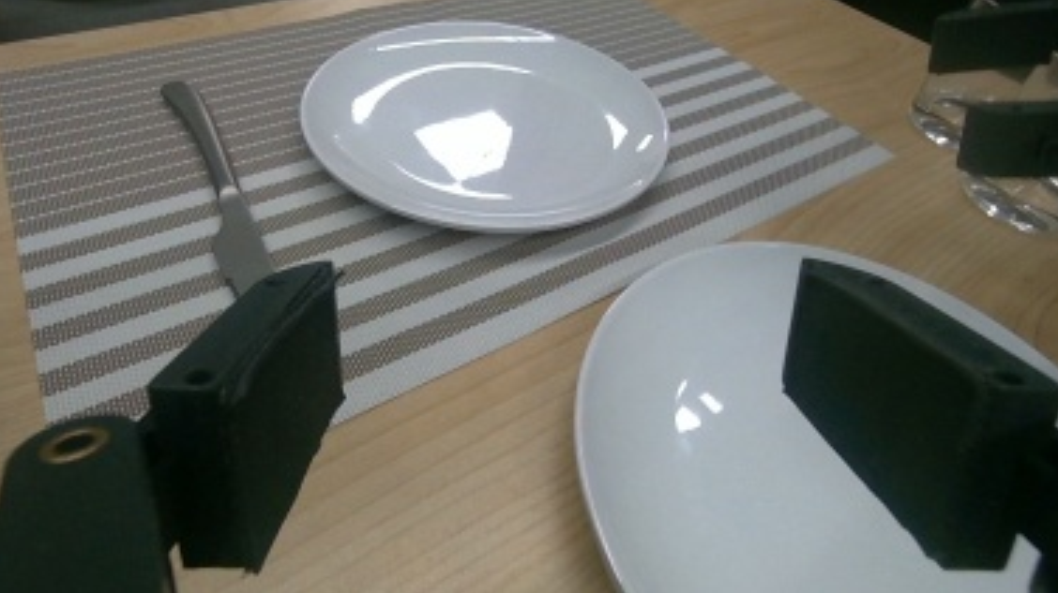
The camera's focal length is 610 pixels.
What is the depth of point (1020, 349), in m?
0.240
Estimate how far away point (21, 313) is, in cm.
23.8
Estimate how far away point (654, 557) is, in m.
0.185
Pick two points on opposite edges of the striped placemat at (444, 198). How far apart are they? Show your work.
Real size ≈ 45.3 cm
Edge pixels: (24, 272), (847, 129)
Apparent size = √((847 − 24)² + (272 − 129)²) = 835 px
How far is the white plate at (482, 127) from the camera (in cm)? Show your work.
Real size ≈ 19.5 cm
Edge pixels: (302, 127), (665, 127)
Apparent size = 665 − 302 = 363 px
Depth = focal length × real size ÷ apparent size = 610 × 19.5 ÷ 363 = 32.8 cm
